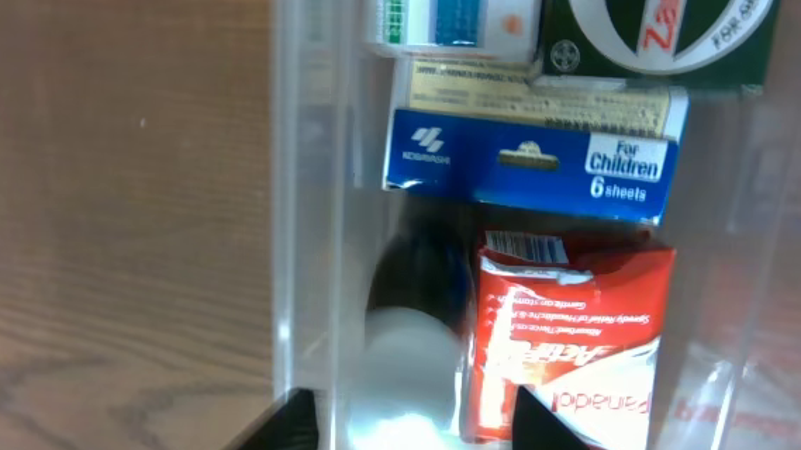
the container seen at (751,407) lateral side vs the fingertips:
Right.
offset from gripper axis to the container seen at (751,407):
Right 15 cm, down 8 cm.
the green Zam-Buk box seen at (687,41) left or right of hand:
Right.
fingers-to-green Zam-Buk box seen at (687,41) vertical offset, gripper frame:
Up 7 cm.
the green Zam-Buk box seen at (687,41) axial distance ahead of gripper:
7 cm.
